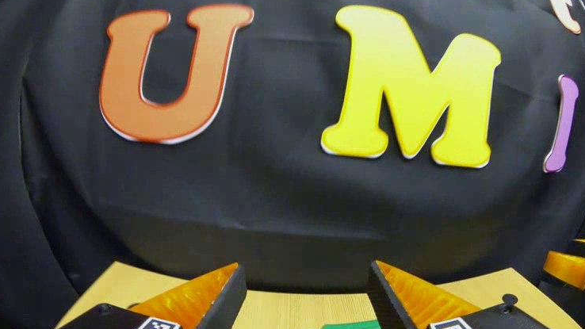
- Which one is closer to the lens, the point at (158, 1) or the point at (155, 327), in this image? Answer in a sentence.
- Between the point at (158, 1) and the point at (155, 327), the one more in the foreground is the point at (155, 327).
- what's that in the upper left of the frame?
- It's an orange letter U cutout on the dark cloth.
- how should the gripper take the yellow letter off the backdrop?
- Grip it lightly by one of its legs and pull away slowly so it doesn't bend or drag the cloth.
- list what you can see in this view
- Letter cutouts, black cloth, light wood surface, gripper fingers, a bit of something green
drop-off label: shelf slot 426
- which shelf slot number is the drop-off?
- The drop-off is shelf slot 426.
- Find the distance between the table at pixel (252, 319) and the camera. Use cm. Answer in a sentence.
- In camera coordinates, the table at pixel (252, 319) has a depth of 37.4 cm.
